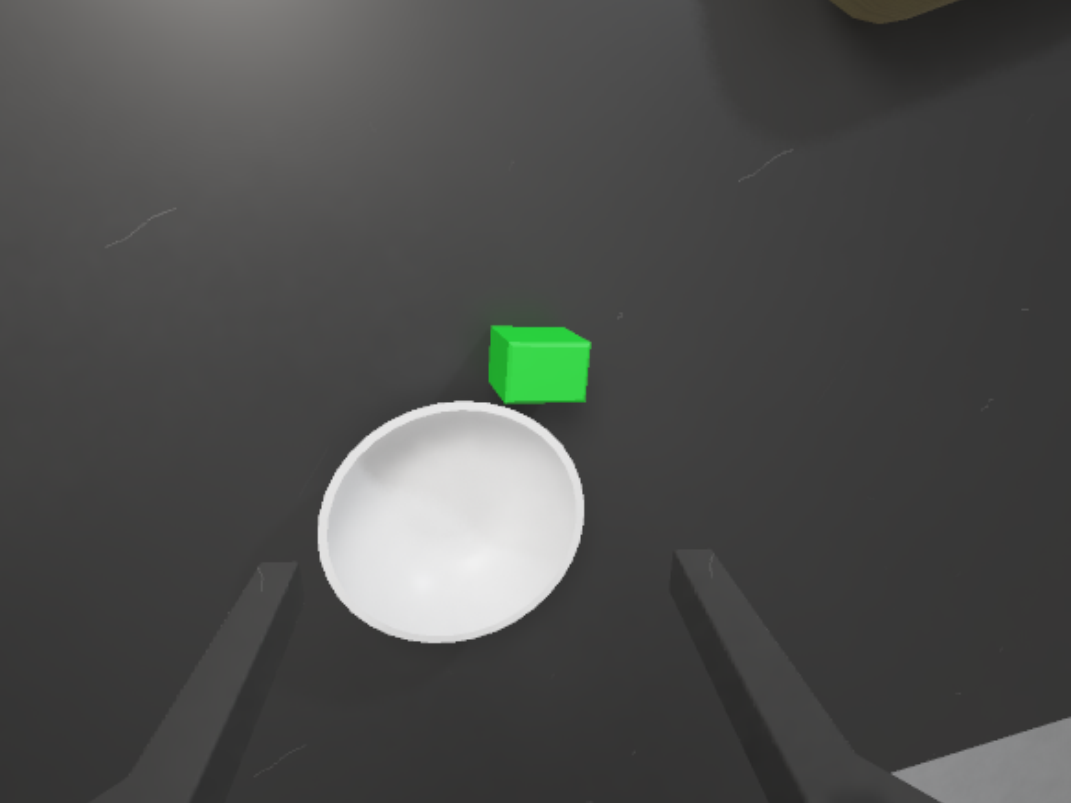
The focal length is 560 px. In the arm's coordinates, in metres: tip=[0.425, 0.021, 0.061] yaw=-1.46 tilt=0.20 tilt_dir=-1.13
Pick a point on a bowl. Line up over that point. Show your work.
Bowl: at (450, 522)
Spot straight below the gripper: (434, 417)
Offset right in the image ≈ 0.006 m
Offset up in the image ≈ -0.050 m
Image right, in the arm's axes = (cos(yaw), sin(yaw)) = (cos(-1.46), sin(-1.46)) = (0.111, -0.994)
Image up, in the arm's axes = (-sin(yaw), cos(yaw)) = (0.994, 0.111)
Move = offset right × image right + offset up × image up = 0.006 × (0.111, -0.994) + (-0.050) × (0.994, 0.111) = (-0.049, -0.012) m
Target = tip + move = (0.425, 0.021) + (-0.049, -0.012) = (0.376, 0.009) m
Length of the move = √((-0.049)² + (-0.012)²) = 0.050 m
Lined up already (within 0.02 m)? 0.050 ≥ 0.02, so no
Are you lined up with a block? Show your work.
Block: at (539, 364)
Spot straight below the gripper: (434, 417)
Offset right in the image ≈ 0.034 m
Offset up in the image ≈ 0.020 m
Image right, in the arm's axes = (cos(yaw), sin(yaw)) = (cos(-1.46), sin(-1.46)) = (0.111, -0.994)
Image up, in the arm's axes = (-sin(yaw), cos(yaw)) = (0.994, 0.111)
Move = offset right × image right + offset up × image up = 0.034 × (0.111, -0.994) + 0.020 × (0.994, 0.111) = (0.024, -0.032) m
Target = tip + move = (0.425, 0.021) + (0.024, -0.032) = (0.449, -0.011) m
Length of the move = √(0.024² + (-0.032)²) = 0.040 m
Lined up (within 0.02 m)? 0.040 ≥ 0.02, so no
